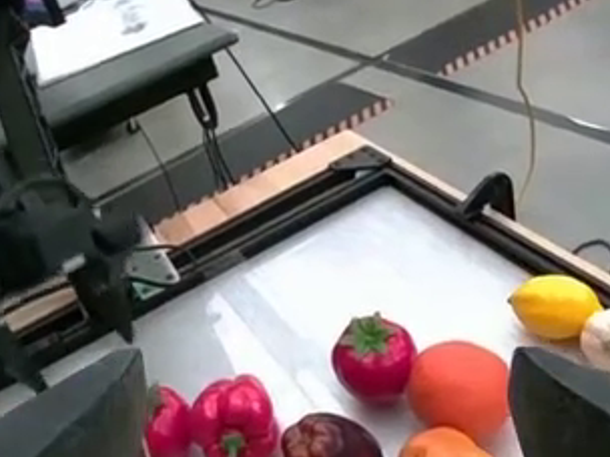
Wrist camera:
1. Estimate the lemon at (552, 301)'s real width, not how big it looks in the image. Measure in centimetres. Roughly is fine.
6
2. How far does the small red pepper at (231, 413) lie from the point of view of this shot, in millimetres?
520
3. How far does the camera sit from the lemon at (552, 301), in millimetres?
533
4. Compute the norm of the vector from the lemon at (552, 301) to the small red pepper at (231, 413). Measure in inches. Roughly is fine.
11
